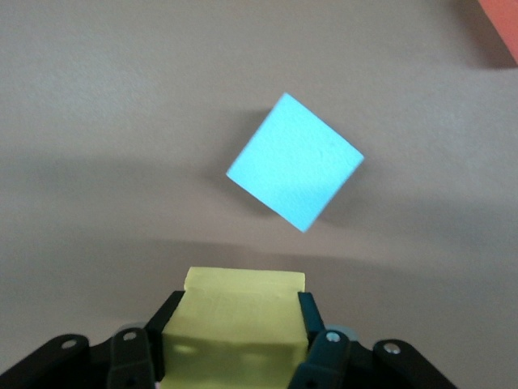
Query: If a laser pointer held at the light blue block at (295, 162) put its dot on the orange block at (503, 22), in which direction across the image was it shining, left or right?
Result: Right
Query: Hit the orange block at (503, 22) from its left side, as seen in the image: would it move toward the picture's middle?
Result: No
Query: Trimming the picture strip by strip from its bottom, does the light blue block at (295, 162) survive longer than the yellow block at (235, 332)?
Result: Yes
